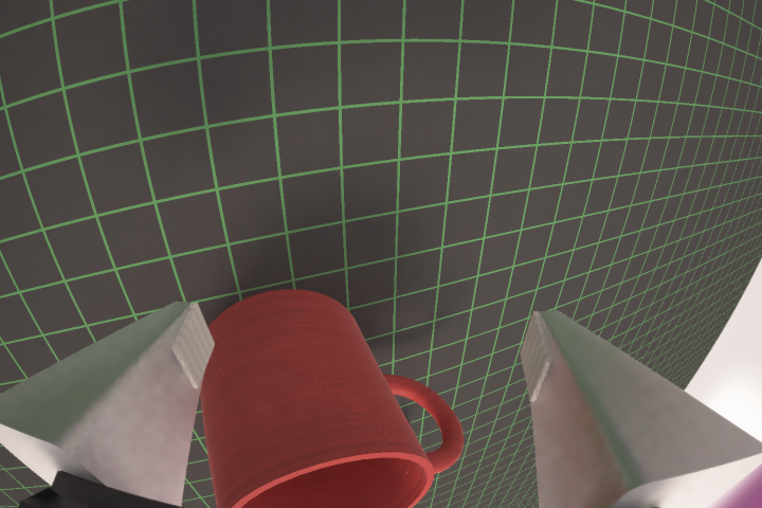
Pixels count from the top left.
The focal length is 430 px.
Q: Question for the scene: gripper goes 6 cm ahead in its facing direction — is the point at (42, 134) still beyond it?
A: no
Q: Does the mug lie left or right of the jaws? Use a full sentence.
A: To line up with the mug, the gripper must shift left.
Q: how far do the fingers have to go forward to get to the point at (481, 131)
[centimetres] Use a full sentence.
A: Along where the gripper points, the separation between its tips and the point at (481, 131) is 10.3 cm.
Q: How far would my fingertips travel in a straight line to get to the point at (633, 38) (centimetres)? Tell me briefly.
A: Distance from the fingertips to the point at (633, 38): 19.5 cm.
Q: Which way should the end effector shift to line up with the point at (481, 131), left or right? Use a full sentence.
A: Relative to the gripper, the point at (481, 131) is on the right.
